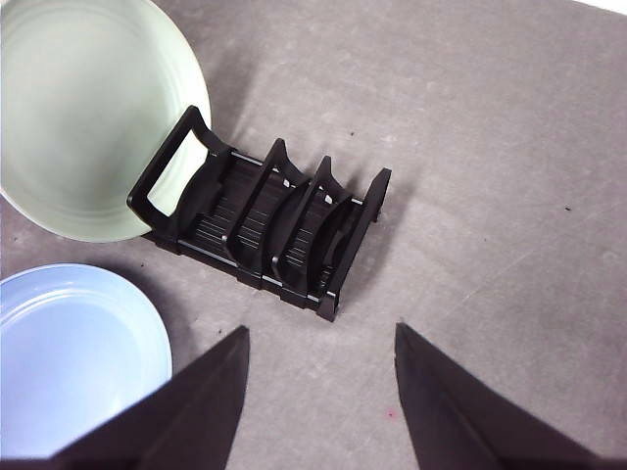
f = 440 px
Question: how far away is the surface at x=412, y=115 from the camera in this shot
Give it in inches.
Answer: 18.4

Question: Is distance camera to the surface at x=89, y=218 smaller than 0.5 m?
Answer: yes

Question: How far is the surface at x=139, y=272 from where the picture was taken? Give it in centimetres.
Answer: 40.2

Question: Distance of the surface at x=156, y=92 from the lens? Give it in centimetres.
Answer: 39.7

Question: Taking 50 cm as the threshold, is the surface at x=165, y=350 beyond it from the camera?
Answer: no

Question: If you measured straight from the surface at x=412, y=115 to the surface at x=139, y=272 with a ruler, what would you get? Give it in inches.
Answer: 12.4

